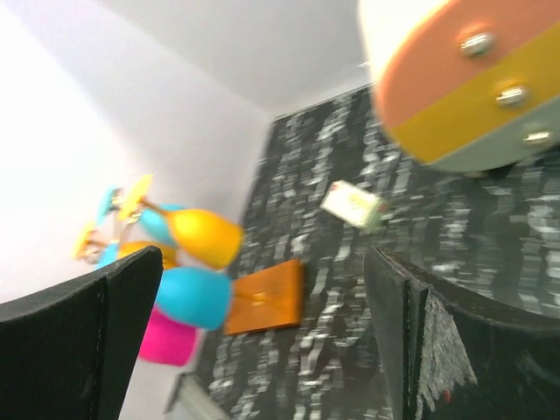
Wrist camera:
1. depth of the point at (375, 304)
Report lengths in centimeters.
That's 13.1 centimeters.
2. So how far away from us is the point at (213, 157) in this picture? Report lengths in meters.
Maybe 0.905 meters.
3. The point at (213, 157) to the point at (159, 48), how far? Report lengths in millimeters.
I get 288 millimeters.
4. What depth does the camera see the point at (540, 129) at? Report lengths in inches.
It's roughly 14.2 inches from the lens.
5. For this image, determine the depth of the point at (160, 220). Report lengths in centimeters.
It's roughly 59.9 centimeters from the lens.
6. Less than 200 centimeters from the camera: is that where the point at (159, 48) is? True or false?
true
